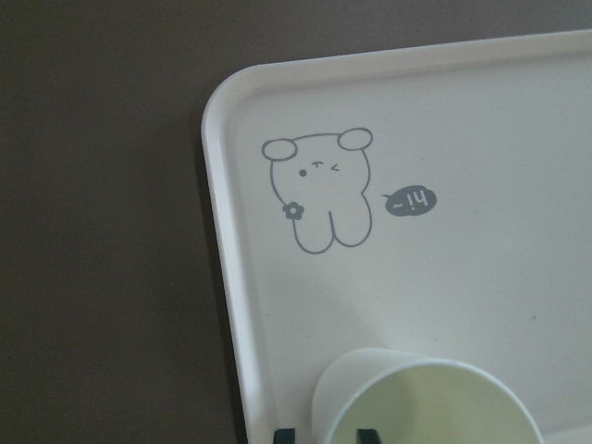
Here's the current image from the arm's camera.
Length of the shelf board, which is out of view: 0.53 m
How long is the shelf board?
The shelf board is 0.53 m long.
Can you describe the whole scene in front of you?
A white tray with rounded corners rests on a dark brown surface. It has a grey line drawing of a winking cartoon animal with a flower and a speech bubble. A pale, round, cup-like container is at the bottom of the view, close to two dark gripper tips.
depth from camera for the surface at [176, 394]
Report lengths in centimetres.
20.9 centimetres
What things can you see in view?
White tray, pale cup, dark surface, gripper tips
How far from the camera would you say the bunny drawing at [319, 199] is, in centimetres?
22.5 centimetres
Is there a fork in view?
No, I don't see a fork.
